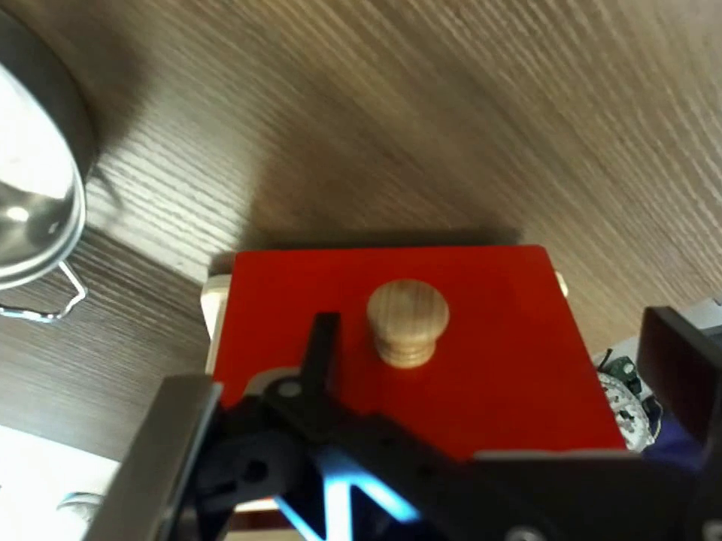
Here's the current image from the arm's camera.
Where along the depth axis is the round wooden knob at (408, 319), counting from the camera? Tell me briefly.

It's about 0.160m away.

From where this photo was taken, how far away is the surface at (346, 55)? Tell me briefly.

0.169m.

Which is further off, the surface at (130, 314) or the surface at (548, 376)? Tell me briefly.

The surface at (130, 314) is more distant.

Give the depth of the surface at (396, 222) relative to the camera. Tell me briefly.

The depth is 0.214m.

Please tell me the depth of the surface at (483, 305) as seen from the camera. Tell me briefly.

I'd estimate 0.185m.

